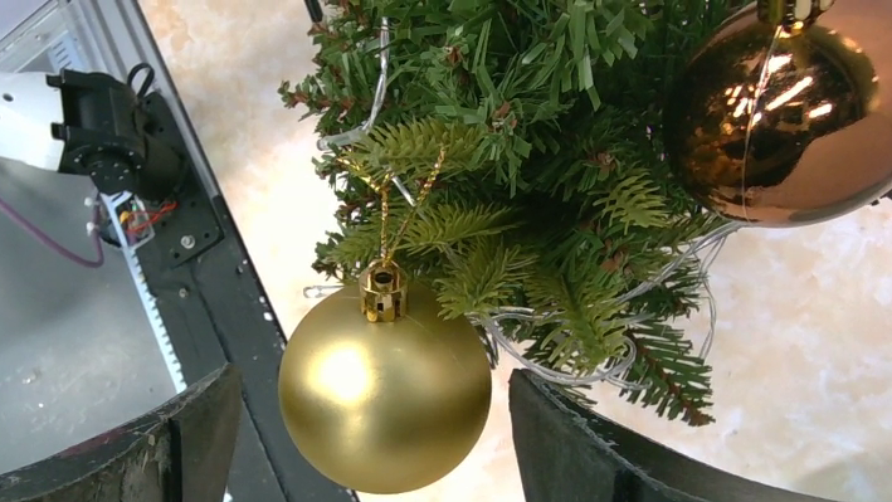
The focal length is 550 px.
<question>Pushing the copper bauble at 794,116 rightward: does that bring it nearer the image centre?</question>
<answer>no</answer>
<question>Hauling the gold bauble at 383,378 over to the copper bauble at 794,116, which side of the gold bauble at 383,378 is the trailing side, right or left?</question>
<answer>left</answer>
